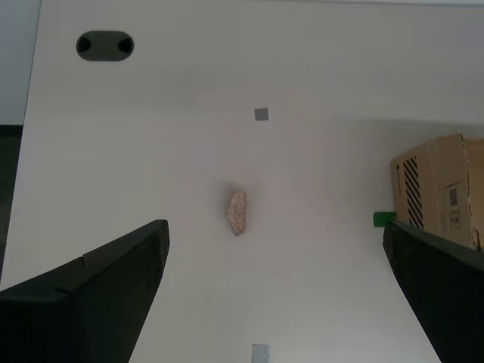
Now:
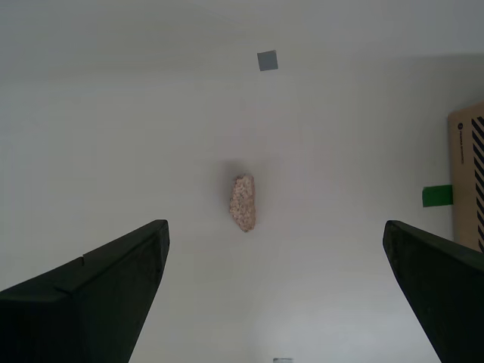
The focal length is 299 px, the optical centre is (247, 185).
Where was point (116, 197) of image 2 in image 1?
[140, 203]
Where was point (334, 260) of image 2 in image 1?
[305, 264]
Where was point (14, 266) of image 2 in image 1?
[52, 252]
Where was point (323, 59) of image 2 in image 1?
[301, 116]
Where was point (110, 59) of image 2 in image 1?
[149, 104]
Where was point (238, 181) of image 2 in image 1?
[234, 194]
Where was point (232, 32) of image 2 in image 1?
[238, 94]
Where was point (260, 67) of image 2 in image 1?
[256, 118]
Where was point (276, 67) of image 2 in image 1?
[267, 119]
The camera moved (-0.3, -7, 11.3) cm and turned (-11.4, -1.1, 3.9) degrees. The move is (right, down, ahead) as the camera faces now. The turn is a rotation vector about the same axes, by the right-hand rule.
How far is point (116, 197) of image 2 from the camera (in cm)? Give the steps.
Match in image 1: (140, 203)
Lens distortion: small
With the camera's turn undone = (140, 203) rotated by (11.4, 1.1, -3.9) degrees = (145, 150)
Shift in y = 150 - 197 = -47 px
Pixels from centre = 150 - 185 = -35 px
Depth = (focal length * move down - pixels from centre * move ahead) / shift = (299 * (-7) - (-35) * 11.3) / (-47) = (-2093 - (-395.5)) / (-47) = -1697.5 / (-47) = 36.1 cm
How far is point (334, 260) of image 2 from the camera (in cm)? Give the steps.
Match in image 1: (305, 264)
Lens distortion: small
With the camera's turn undone = (305, 264) rotated by (11.4, 1.1, -3.9) degrees = (312, 199)
Shift in y = 199 - 260 = -61 px
Pixels from centre = 199 - 185 = 14 px
Depth = (focal length * move down - pixels from centre * move ahead) / shift = (299 * (-7) - 14 * 11.3) / (-61) = (-2093 - 158.2) / (-61) = -2251.2 / (-61) = 36.9 cm
